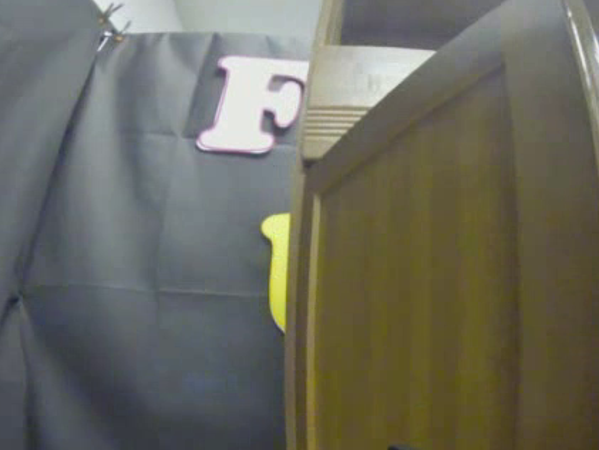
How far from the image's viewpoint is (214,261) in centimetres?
99.3

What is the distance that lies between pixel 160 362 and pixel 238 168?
51.9 cm

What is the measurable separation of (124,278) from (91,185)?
10.81 inches

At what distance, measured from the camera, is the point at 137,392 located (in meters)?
0.89

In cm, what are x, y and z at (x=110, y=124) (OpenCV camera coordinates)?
(-49.5, -31.1, 109.1)

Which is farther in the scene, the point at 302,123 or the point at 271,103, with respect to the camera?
the point at 271,103

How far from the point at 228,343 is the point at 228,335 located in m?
0.02

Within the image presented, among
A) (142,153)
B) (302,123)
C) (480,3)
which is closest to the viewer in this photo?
(302,123)

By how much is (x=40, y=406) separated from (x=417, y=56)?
41.26 inches

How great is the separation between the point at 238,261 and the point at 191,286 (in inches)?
4.74

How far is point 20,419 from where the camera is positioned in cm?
78.3

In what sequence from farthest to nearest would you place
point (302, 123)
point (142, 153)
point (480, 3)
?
point (142, 153)
point (480, 3)
point (302, 123)

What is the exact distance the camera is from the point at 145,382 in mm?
899

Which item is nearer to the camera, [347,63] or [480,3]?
[347,63]

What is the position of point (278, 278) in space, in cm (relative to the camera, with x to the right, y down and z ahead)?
(-4.7, 12.8, 97.7)

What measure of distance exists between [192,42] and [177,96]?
0.22 m

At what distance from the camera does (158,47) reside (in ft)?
3.90

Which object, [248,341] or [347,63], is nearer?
[347,63]

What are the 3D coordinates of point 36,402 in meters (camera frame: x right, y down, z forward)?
(-0.637, 0.402, 0.857)

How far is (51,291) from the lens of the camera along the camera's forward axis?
0.94m

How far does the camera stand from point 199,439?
86.0cm

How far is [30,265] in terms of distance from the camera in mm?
961

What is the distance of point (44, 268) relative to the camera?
3.125 feet
